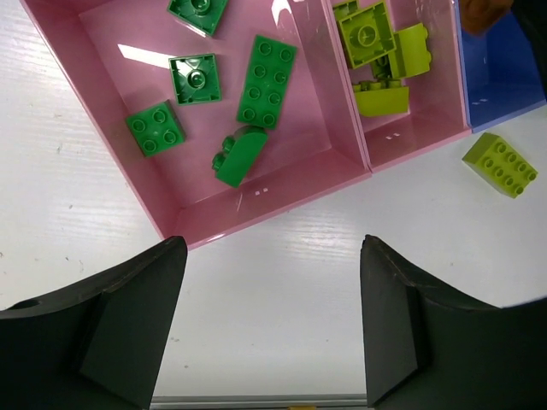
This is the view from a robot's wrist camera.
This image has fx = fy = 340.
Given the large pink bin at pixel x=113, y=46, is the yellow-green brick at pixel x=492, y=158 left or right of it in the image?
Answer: right
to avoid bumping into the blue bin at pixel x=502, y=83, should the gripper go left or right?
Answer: left
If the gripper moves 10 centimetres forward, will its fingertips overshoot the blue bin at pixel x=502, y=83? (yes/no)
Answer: no
